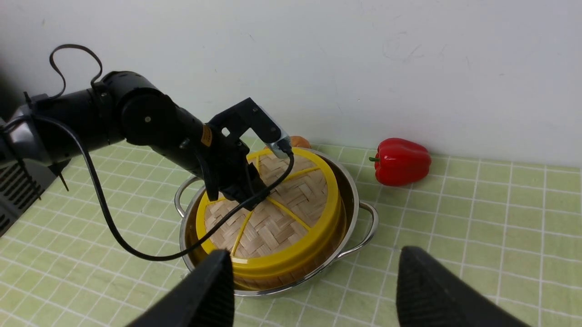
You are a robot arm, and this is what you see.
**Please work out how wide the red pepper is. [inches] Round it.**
3 inches

